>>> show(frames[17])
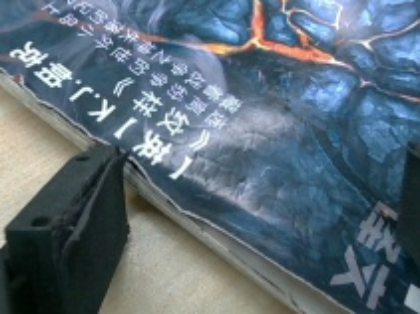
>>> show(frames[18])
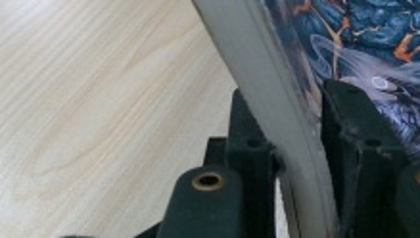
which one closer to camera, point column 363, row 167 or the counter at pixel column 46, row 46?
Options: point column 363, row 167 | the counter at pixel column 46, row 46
point column 363, row 167
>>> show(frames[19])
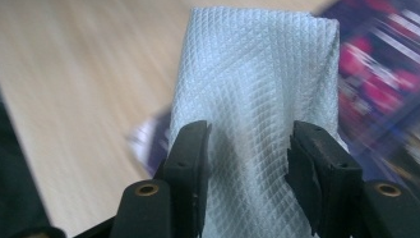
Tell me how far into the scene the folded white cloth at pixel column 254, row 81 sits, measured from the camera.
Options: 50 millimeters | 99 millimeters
99 millimeters
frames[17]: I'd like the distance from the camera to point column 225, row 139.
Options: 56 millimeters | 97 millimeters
97 millimeters
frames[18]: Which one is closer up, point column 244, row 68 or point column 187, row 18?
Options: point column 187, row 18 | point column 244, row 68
point column 244, row 68
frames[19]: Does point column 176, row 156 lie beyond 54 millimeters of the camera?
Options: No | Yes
Yes
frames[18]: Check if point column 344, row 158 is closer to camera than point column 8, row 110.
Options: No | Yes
Yes
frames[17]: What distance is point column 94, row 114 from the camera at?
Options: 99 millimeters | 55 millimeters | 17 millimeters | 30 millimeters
99 millimeters
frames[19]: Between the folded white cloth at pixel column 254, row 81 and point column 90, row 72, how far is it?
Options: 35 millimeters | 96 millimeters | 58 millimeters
96 millimeters
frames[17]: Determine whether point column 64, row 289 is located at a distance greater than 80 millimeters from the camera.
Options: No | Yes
No
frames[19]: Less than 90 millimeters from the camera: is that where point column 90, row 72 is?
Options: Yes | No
No
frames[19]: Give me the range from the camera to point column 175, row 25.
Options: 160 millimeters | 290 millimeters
160 millimeters
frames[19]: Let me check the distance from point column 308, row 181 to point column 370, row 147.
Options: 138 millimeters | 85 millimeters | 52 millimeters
52 millimeters
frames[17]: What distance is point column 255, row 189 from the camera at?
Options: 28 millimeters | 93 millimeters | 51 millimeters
93 millimeters
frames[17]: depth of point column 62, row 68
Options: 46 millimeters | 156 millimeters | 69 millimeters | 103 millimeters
103 millimeters
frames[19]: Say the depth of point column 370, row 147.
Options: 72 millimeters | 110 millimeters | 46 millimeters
110 millimeters
